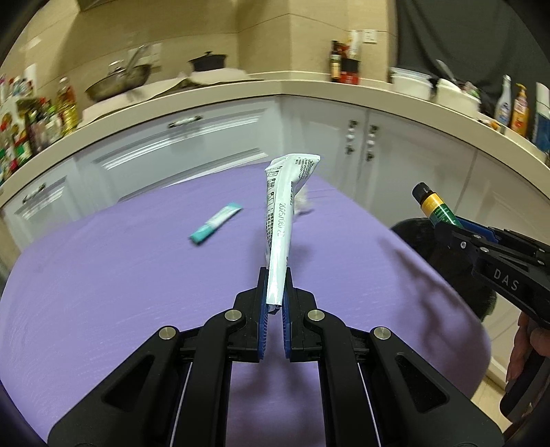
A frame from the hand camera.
distance between the bottle at pixel (434, 205) and the squeezed white toothpaste tube at pixel (282, 220) (metres): 0.151
est. distance the purple table at pixel (120, 275) to the small teal tube at pixel (215, 227) (metres): 0.147
the small teal tube at pixel (215, 227) distance to camera (metres): 0.271
the bottle at pixel (434, 205)-to-purple table at pixel (120, 275) depth gap (metres): 0.054
camera-to-squeezed white toothpaste tube at pixel (282, 220) distance (metres): 0.120
camera range to pixel (214, 254) (metres): 0.245
pixel (421, 150) depth value (metres): 0.456
pixel (362, 160) distance from viewpoint (metres): 0.633
